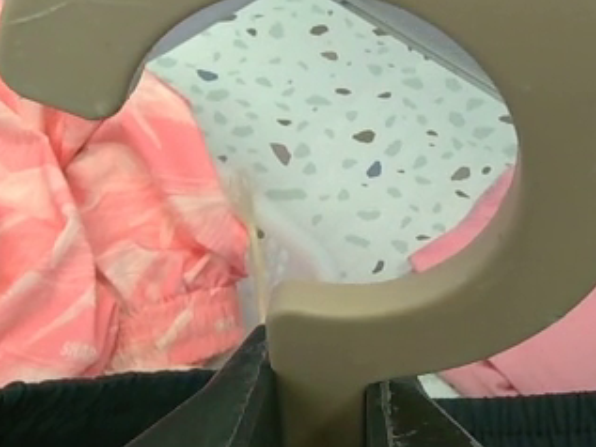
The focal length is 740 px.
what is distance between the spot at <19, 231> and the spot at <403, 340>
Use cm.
I'd say 39.2 centimeters.
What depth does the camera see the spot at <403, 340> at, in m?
0.104 meters.
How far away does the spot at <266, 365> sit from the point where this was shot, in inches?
Looks like 4.6 inches.
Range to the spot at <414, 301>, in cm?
Roughly 10.0 centimeters from the viewpoint.
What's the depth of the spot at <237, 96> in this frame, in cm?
Depth: 66.2 centimeters.
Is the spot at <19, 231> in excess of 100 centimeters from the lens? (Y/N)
N
